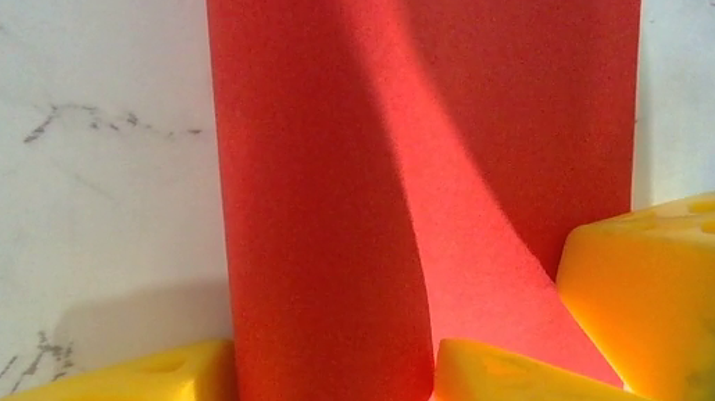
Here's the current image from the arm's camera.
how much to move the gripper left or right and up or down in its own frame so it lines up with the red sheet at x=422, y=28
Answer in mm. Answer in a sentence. To center the red sheet at x=422, y=28 on the tool axis, the gripper moves 15 mm right and 52 mm up.
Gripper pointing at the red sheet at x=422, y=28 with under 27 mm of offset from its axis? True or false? False.
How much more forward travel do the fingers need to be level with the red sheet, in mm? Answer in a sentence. The gripper's remaining advance to be level with the red sheet is 25 mm.
